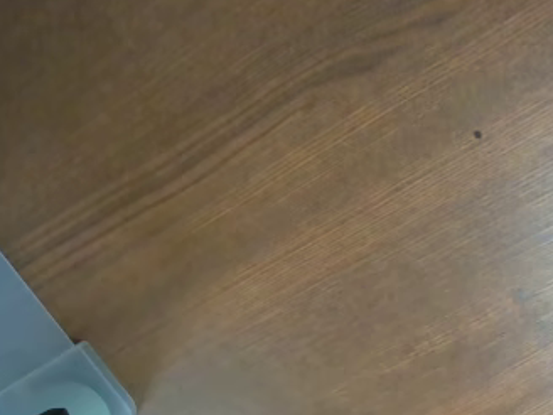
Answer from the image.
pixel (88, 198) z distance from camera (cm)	38.8
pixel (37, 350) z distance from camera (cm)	41.5
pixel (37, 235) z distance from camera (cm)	40.0
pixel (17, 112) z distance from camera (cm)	38.6
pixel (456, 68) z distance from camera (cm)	33.0
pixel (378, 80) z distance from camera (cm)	34.0
